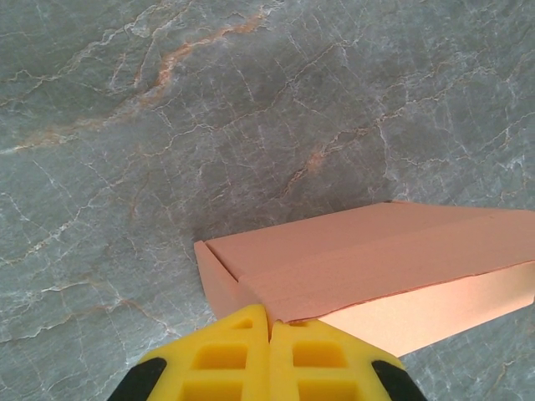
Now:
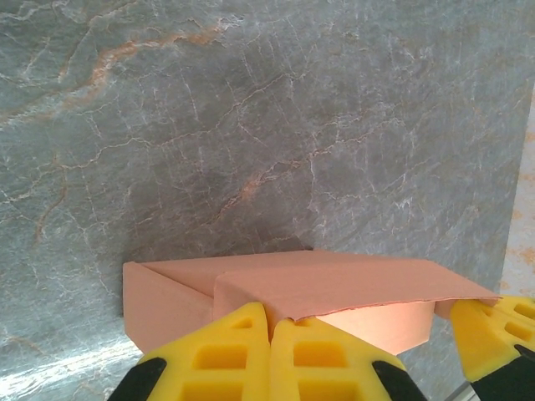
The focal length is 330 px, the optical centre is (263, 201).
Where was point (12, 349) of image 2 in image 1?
[124, 309]
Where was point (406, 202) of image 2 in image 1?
[516, 162]
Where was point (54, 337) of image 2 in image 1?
[154, 301]
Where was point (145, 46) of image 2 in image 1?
[199, 44]
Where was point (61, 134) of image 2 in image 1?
[141, 128]
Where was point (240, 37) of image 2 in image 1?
[283, 18]
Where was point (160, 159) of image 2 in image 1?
[224, 141]
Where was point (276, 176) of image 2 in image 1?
[342, 146]
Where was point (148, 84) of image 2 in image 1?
[205, 76]
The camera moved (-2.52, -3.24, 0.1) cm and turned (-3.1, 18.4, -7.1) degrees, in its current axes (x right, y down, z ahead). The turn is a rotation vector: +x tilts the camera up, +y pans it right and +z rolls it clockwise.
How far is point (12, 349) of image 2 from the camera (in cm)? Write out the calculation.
Same point in image 1: (124, 309)
Lens distortion: small
With the camera's turn undone = (124, 309) rotated by (3.1, -18.4, 7.1) degrees = (-37, 283)
Disparity in y = 283 - 349 = -66 px
Pixels from centre = 283 - 201 = 82 px
Depth = (focal length * move down - pixels from centre * move ahead) / disparity = (330 * (-3.24) - 82 * 0.1) / (-66) = (-1069.2 - 8.2) / (-66) = -1077.4 / (-66) = 16.3 cm
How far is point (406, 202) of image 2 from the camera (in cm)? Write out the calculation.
Same point in image 1: (516, 162)
Lens distortion: small
With the camera's turn undone = (516, 162) rotated by (3.1, -18.4, 7.1) degrees = (381, 172)
Disparity in y = 172 - 202 = -30 px
Pixels from centre = 172 - 201 = -29 px
Depth = (focal length * move down - pixels from centre * move ahead) / disparity = (330 * (-3.24) - (-29) * 0.1) / (-30) = (-1069.2 - (-2.9)) / (-30) = -1066.3 / (-30) = 35.5 cm
